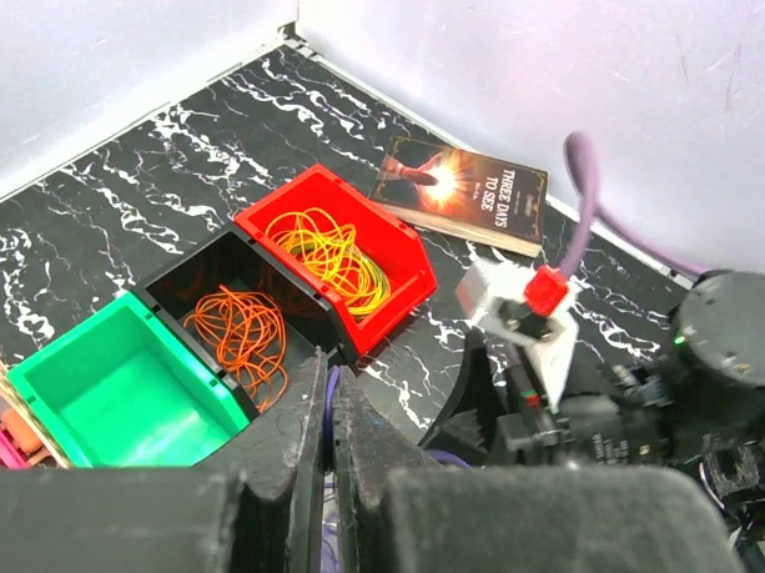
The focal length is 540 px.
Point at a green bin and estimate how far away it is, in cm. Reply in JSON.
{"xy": [129, 400], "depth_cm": 50.9}
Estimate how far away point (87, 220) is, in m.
0.627
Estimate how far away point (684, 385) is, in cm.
25.6
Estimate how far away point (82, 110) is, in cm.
67.6
